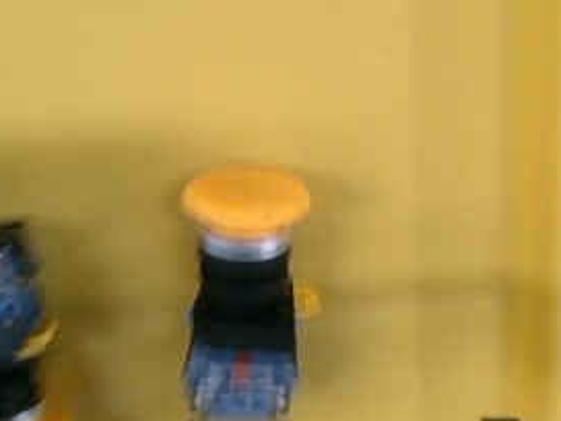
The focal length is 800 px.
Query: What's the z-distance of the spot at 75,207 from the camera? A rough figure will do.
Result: That's 27 centimeters.
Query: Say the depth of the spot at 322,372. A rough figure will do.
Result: 29 centimeters or so.
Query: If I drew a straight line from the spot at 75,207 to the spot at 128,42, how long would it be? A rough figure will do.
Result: I get 6 centimeters.
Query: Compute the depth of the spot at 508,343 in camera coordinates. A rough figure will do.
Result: Around 29 centimeters.
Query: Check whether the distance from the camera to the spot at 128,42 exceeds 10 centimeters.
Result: Yes.
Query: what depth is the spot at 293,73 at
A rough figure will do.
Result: It's 25 centimeters away.
